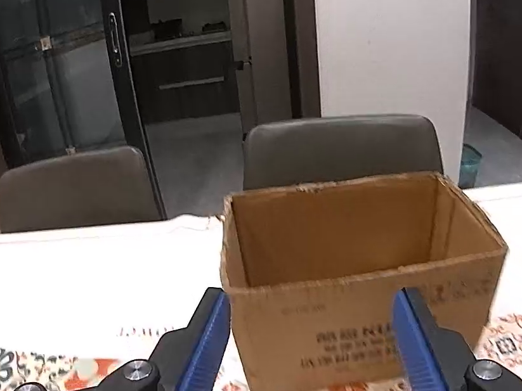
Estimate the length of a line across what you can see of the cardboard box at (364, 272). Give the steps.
Real size ≈ 20.0 cm
Opposite edges: (354, 180), (377, 379)
Apparent size = √((377 − 354)² + (379 − 180)²) = 200 px
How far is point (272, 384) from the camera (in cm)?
32.7
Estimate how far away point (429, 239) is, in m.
0.444
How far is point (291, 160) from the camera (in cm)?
69.8
